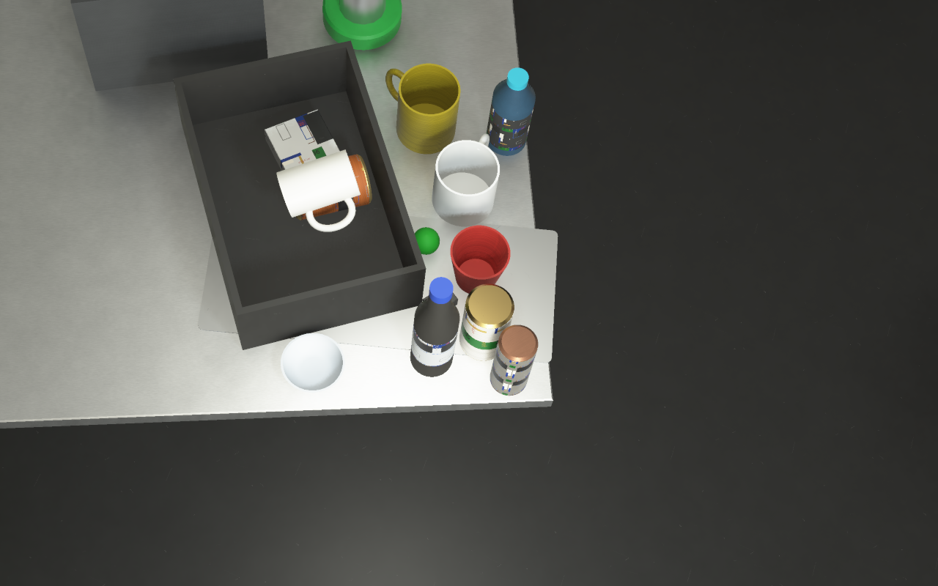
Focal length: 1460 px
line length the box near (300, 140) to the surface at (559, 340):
0.82 m
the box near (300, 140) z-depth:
2.14 m
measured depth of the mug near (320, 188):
2.00 m
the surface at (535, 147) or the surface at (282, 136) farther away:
the surface at (535, 147)
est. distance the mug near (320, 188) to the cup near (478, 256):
0.26 m
